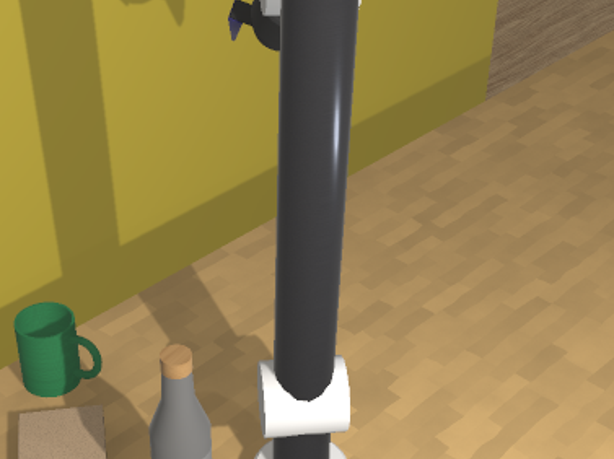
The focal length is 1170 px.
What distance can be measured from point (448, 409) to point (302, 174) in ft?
1.63

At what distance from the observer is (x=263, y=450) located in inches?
49.37

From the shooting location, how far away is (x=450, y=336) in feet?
4.84

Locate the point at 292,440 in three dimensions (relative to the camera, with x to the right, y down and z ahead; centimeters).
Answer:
(-1.5, 21.4, 117.7)

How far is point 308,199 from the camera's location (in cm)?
98.8

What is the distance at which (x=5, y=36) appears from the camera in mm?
1656

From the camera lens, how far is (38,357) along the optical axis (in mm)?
1331

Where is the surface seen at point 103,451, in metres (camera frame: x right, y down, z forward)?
(-0.221, 0.242, 1.264)

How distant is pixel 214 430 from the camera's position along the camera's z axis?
132.6 centimetres

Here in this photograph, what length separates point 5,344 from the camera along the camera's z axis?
1.90m

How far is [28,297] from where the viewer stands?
1.90m

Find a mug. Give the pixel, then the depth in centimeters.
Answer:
(51, 355), 133.1 centimeters
